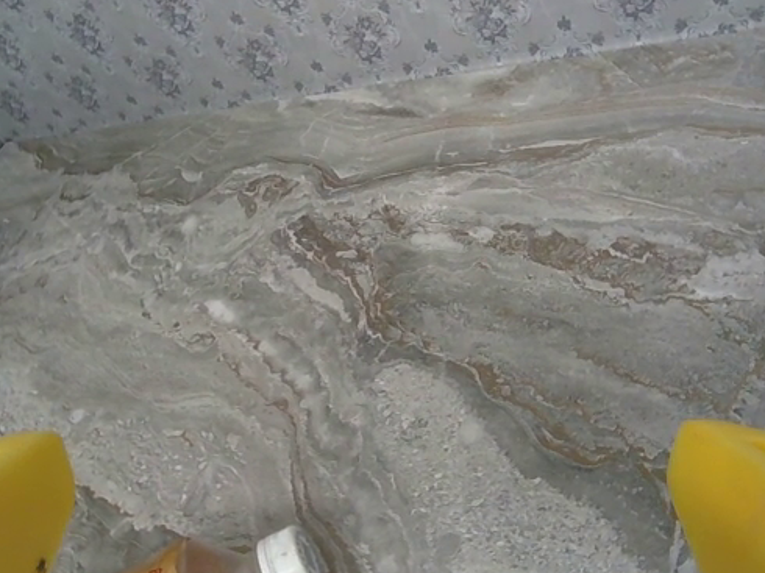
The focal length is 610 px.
the white cap distance from fingertips	18.8 centimetres.
